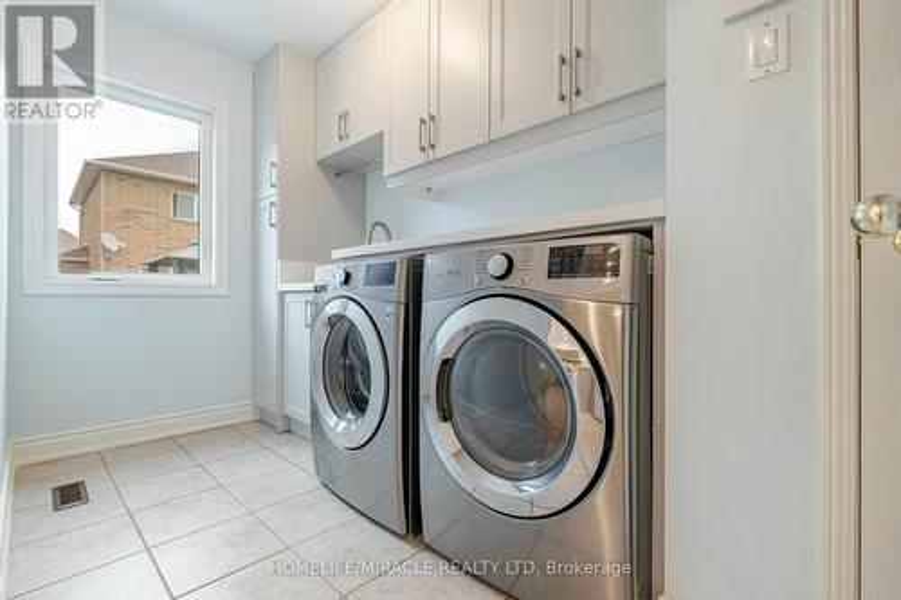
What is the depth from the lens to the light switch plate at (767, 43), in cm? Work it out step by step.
Opposite edges: (768, 17), (768, 76)
Real size parallel to the image plane: about 11.1 cm
Apparent size = 76 - 17 = 59 px
Focal length: about 410 px
Distance from the camera = focal length * real size / apparent size = 410 * 11.1 / 59 = 77.1 cm
